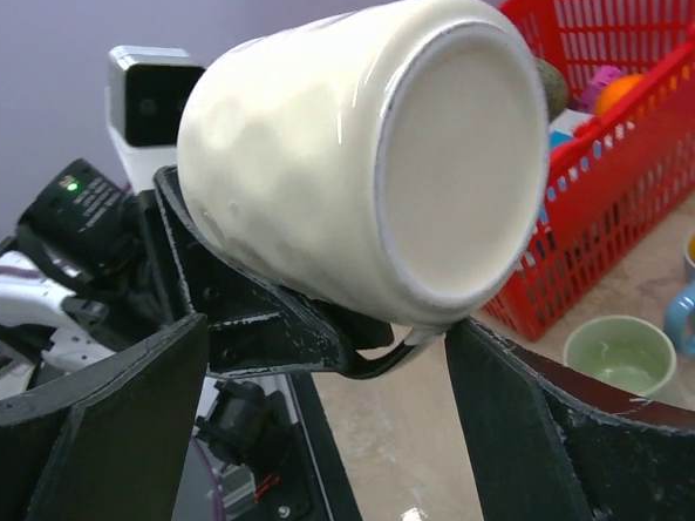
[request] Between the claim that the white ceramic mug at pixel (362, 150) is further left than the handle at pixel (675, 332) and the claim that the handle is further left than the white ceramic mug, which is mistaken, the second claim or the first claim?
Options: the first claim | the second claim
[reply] the second claim
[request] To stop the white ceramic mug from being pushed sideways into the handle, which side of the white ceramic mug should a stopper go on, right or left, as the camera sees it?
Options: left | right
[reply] right
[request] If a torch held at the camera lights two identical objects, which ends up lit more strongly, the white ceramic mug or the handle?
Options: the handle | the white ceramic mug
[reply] the white ceramic mug
